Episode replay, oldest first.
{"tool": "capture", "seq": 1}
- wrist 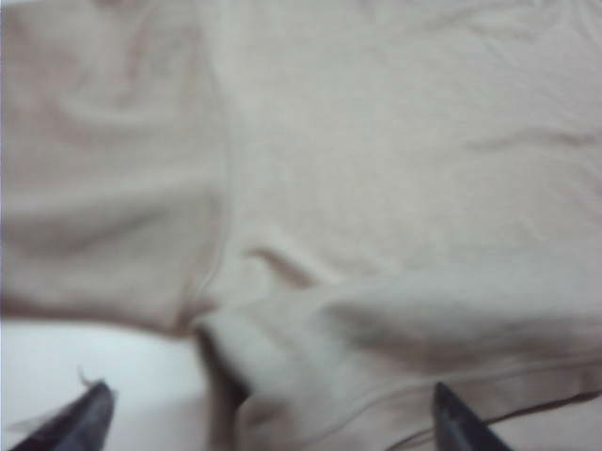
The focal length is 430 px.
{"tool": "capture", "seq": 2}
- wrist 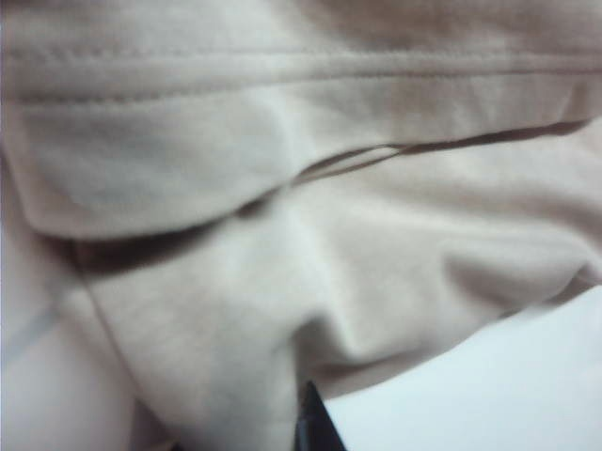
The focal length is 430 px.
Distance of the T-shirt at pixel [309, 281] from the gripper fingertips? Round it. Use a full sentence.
The Euclidean distance from the gripper fingertips to the T-shirt at pixel [309, 281] is 3 cm.
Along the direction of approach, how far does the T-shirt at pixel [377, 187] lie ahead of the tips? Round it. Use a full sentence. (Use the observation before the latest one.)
Measured along the approach axis, the fingertips are short of the T-shirt at pixel [377, 187] by 15 cm.
